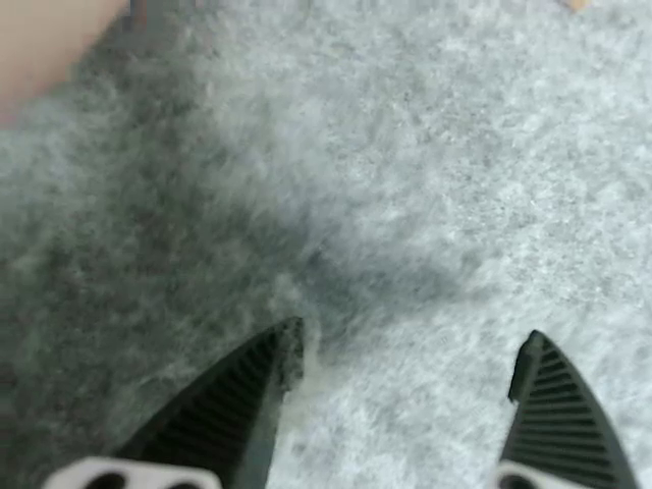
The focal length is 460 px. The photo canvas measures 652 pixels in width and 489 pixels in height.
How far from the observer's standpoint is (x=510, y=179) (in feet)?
0.521

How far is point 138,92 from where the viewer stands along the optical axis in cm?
14.2

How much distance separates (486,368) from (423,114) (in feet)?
0.284

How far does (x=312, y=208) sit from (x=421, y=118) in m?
0.049

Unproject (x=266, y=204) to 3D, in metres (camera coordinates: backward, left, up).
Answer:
(-0.144, 0.022, 0.013)

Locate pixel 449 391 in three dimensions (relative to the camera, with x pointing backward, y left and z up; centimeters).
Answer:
(-14.5, -3.5, -4.6)

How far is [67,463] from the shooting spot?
12.6 centimetres

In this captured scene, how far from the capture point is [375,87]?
155mm

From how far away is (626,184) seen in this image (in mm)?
166

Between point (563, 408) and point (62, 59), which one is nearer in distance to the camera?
point (563, 408)

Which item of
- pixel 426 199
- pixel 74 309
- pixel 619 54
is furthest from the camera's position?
pixel 619 54

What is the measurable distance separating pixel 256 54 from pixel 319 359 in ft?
0.326

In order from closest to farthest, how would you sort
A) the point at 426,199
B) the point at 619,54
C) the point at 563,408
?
1. the point at 563,408
2. the point at 426,199
3. the point at 619,54

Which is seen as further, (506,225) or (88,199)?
(506,225)

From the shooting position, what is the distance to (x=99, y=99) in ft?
0.458

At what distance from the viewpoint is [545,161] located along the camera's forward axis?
0.531ft

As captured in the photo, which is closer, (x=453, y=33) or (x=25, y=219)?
(x=25, y=219)

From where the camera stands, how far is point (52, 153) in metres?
0.135

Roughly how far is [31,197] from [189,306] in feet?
0.180

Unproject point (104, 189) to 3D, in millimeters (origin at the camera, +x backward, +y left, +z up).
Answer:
(-136, 69, 16)

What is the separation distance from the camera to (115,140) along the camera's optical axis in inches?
5.46

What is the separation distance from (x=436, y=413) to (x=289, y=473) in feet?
0.157
